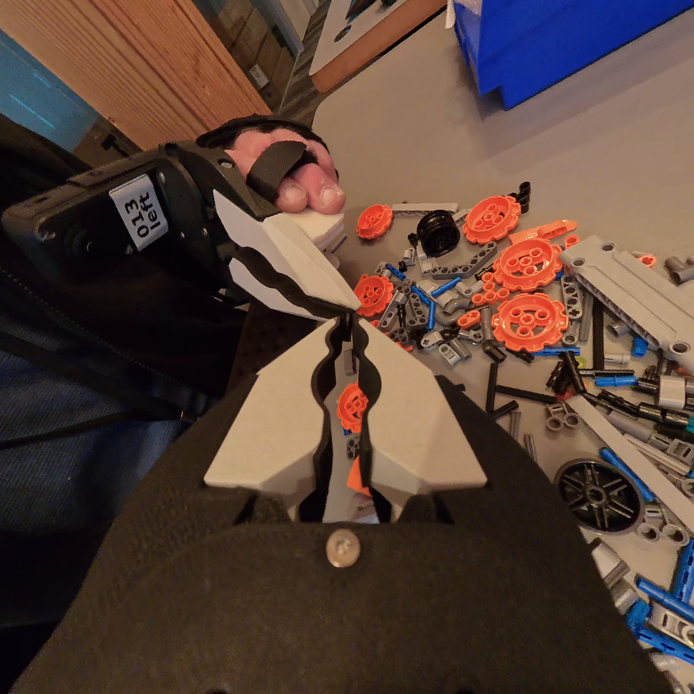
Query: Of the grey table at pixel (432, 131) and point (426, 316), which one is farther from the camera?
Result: The grey table at pixel (432, 131).
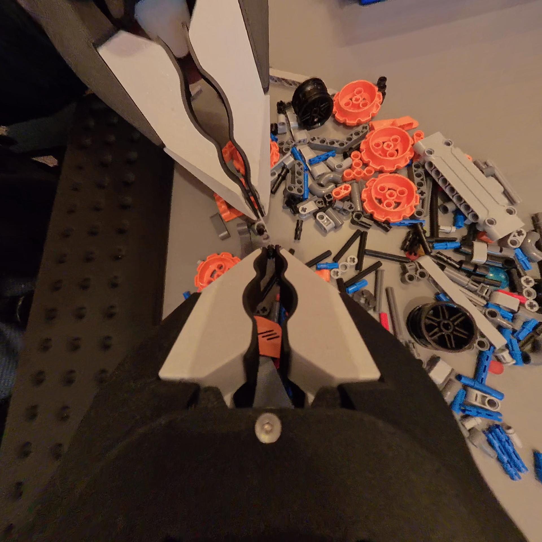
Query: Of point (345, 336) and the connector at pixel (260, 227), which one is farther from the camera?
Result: The connector at pixel (260, 227).
